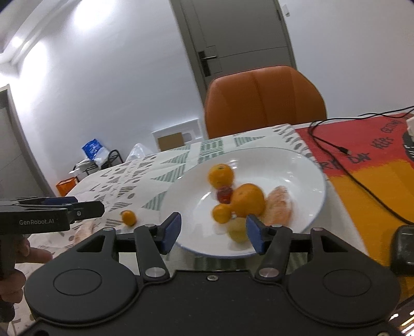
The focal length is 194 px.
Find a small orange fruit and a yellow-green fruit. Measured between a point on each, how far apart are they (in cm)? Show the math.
Small orange fruit: at (221, 213), depth ≈ 22.2 cm
Yellow-green fruit: at (237, 229), depth ≈ 19.0 cm
Gap in the image plane ≈ 1.8 cm
Depth gap = 22.2 − 19.0 = 3.2 cm
Total distance = √(gap in the image plane² + depth gap²) = √(1.8² + 3.2²) = 3.7 cm
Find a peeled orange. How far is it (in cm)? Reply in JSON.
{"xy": [278, 206], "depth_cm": 19.9}
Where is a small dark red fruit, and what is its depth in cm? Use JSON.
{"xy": [224, 195], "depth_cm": 25.4}
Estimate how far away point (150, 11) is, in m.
1.20
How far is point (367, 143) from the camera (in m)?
0.29
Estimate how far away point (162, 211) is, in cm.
22.8
